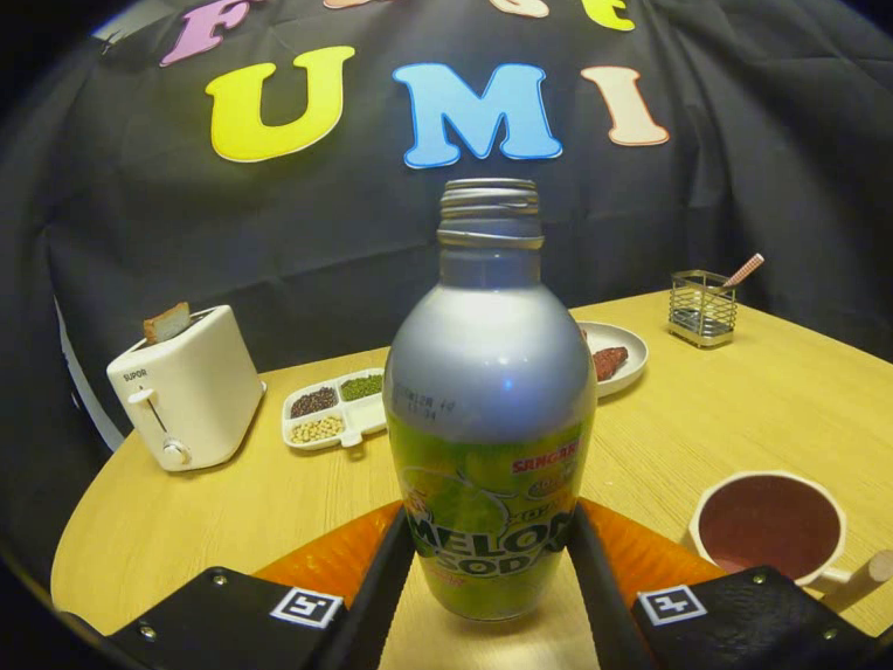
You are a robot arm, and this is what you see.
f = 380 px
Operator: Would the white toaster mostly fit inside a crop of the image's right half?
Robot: no
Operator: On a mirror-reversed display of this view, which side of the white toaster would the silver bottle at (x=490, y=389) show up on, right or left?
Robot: left
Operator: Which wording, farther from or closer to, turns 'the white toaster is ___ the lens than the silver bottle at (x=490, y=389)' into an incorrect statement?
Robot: closer to
